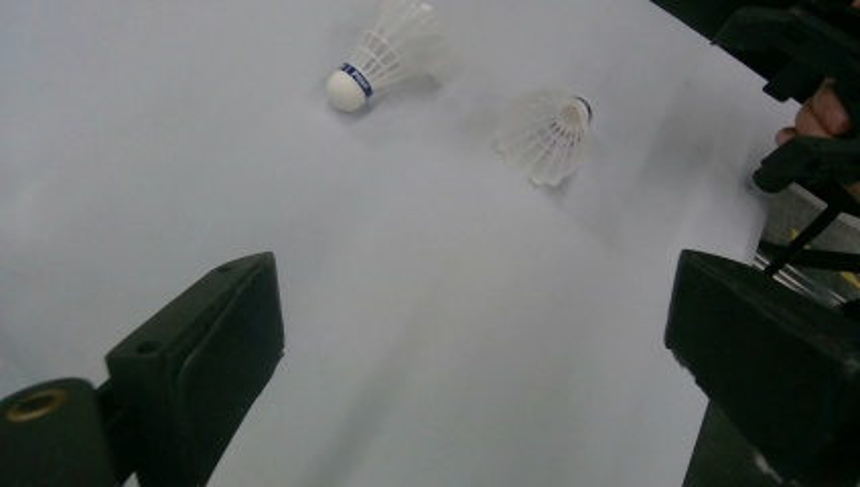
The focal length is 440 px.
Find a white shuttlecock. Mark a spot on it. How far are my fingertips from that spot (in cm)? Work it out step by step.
Where the fingertips would meet: pixel (468, 272), depth ≈ 11.4 cm
White shuttlecock: pixel (402, 45), depth ≈ 27.5 cm
Ahead = object depth - fingertip depth = 27.5 - 11.4 = 16.1 cm
Right of the fingertips ≈ -2.7 cm
Down from the fingertips ≈ -13.2 cm
Total distance = sqrt(ahead^2 + right^2 + down^2) = sqrt(16.1^2 + (-2.7)^2 + (-13.2)^2) = 21.0 cm
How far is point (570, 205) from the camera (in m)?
0.305
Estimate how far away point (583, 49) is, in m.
0.378
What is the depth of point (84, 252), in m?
0.216
